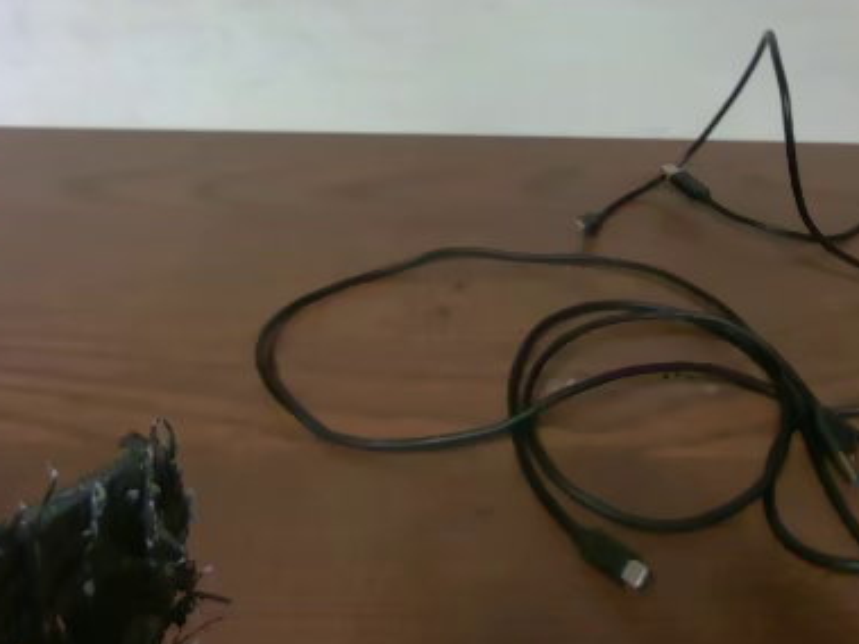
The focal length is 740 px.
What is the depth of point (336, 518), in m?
0.286
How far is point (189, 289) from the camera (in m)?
0.418
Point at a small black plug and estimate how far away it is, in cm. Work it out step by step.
Pixel: (606, 552)
Edge pixels: (578, 535), (649, 582)
Span in the image = √((649 − 578)² + (582 − 535)²) = 85 px
True span ≈ 3.1 cm
Distance = focal length × true span ÷ span in the image = 740 × 3.1 ÷ 85 = 27.0 cm
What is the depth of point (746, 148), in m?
0.584
